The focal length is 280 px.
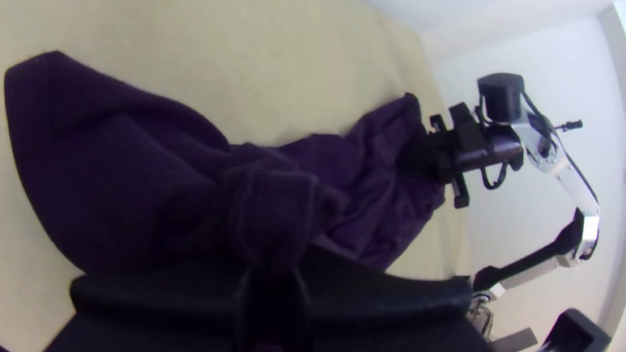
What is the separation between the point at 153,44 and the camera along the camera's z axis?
176 mm

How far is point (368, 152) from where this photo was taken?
330 millimetres

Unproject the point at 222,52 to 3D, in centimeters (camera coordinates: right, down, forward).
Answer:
(-7.8, -11.2, 22.3)

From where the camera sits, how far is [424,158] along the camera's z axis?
0.377 m

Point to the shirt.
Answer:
(135, 163)

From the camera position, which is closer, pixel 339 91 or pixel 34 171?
pixel 34 171

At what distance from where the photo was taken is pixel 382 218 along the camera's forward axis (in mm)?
330

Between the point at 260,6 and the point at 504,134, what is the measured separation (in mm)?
360

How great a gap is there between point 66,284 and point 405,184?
0.389m

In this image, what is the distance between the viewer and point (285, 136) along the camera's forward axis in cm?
26.6

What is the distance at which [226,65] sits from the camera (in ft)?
0.738

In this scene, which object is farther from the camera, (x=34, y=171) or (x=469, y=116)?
(x=469, y=116)

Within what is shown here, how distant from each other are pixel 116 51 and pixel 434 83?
774mm

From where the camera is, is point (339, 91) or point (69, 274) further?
point (339, 91)

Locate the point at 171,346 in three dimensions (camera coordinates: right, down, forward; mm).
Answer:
(-20, 27, 33)

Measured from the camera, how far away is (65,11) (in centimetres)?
11.8

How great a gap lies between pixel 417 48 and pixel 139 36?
697 mm

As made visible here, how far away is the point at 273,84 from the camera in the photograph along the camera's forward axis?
0.264 meters
